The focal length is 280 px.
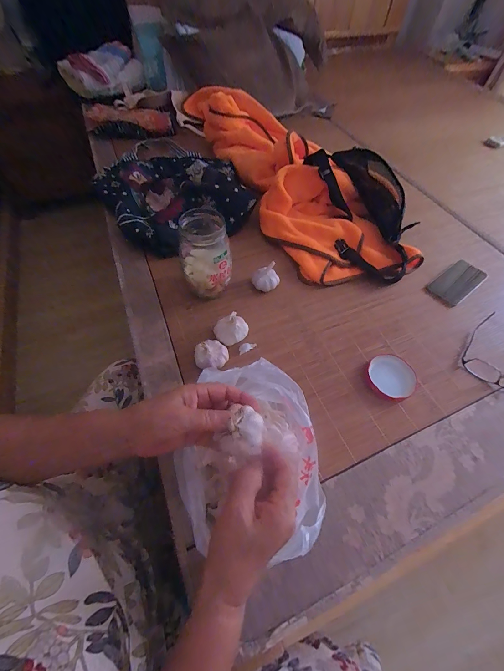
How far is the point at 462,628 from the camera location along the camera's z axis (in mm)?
649

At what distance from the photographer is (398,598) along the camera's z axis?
0.711m

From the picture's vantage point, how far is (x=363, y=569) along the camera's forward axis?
0.339m

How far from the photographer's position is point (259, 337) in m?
0.529

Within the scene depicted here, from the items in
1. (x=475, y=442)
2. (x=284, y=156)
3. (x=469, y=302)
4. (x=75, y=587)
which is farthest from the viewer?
(x=284, y=156)

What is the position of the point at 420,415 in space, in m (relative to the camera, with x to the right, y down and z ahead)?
(0.278, 0.132, 0.454)

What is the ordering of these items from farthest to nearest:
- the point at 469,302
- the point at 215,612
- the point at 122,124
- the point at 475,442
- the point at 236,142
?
the point at 122,124, the point at 236,142, the point at 469,302, the point at 475,442, the point at 215,612

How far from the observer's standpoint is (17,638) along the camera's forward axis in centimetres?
21.5

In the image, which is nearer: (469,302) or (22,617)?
(22,617)

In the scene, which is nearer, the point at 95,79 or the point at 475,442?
the point at 475,442

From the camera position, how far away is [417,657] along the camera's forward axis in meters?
0.634

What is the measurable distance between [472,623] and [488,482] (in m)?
0.558

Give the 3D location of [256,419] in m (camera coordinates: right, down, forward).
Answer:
(0.005, 0.091, 0.298)

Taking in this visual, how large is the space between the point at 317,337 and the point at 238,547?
37.2 cm

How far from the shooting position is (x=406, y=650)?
642 millimetres

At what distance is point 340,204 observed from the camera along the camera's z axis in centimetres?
72.9

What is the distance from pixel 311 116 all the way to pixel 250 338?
4.279ft

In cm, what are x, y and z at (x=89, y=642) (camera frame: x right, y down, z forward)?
(-13.5, 25.5, 22.9)

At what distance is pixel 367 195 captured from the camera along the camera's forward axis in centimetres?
75.7

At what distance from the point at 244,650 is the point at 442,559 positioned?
29.30 inches

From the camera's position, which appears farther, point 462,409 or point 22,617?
point 462,409

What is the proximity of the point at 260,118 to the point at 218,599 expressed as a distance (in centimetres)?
132.3

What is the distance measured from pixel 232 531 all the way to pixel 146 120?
1.404 meters
